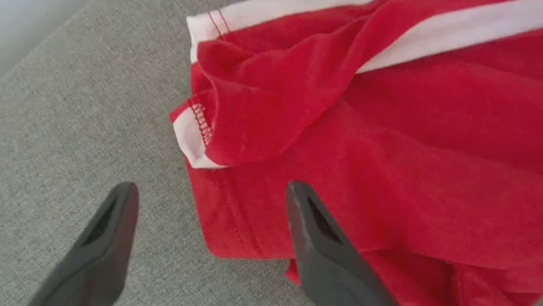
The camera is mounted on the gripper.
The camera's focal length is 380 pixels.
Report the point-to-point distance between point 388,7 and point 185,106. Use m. 0.095 metres
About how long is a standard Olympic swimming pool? 50 metres
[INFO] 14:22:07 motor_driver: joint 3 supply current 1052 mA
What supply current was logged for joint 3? The logged supply current for joint 3 was 1052 mA.
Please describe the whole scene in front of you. A rumpled piece of red fabric with white bands lies on a speckled grey surface, filling much of the right side of the view. Two dark, blurry gripper fingers reach in from the bottom, one over the bare surface and the other over the fabric.
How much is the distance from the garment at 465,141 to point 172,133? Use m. 0.130 metres
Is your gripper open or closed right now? It's open.
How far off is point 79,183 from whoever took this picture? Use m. 0.188 metres
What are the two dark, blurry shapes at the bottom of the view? Your gripper's fingers
